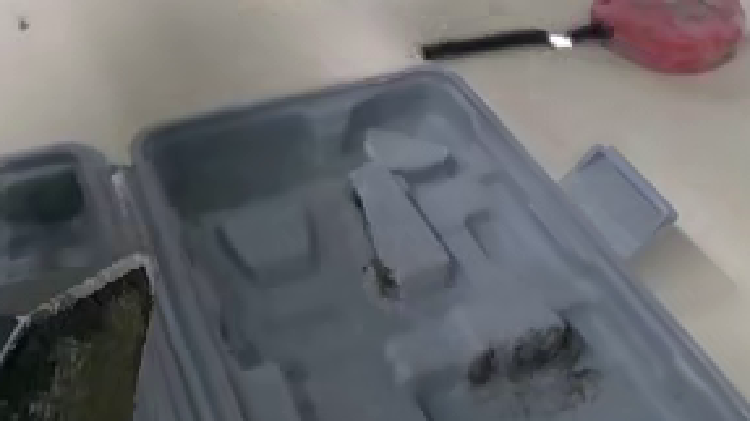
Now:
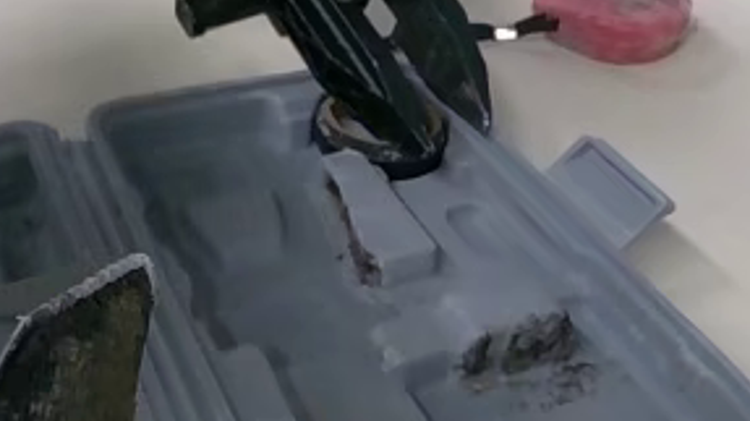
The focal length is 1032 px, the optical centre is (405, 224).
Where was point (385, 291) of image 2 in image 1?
[401, 304]
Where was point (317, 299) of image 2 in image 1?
[341, 305]
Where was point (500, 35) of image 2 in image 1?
[556, 42]
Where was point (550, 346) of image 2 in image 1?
[552, 356]
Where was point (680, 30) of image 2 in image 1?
[732, 42]
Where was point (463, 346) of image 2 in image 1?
[468, 359]
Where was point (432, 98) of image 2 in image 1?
moved
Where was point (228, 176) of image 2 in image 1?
[269, 182]
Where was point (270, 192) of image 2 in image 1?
[306, 198]
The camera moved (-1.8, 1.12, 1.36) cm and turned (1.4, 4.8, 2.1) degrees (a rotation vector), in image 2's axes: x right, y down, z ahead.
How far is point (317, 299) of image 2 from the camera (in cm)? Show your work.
Match in image 1: (341, 305)
Lens distortion: small
Corrected for the turn = (341, 305) rotated by (-1.4, -4.8, -2.1) degrees = (257, 335)
Disparity in x = 257 - 317 = -60 px
Pixels from centre = 257 - 405 = -148 px
Depth = (focal length * move right - pixels from centre * move ahead) / disparity = (1032 * (-1.8) - (-148) * 1.36) / (-60) = (-1857.6 - (-201.28)) / (-60) = -1656.32 / (-60) = 27.6 cm
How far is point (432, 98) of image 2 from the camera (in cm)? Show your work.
Match in image 1: it moved, so can't triangulate
Depth ≈ 32.7 cm
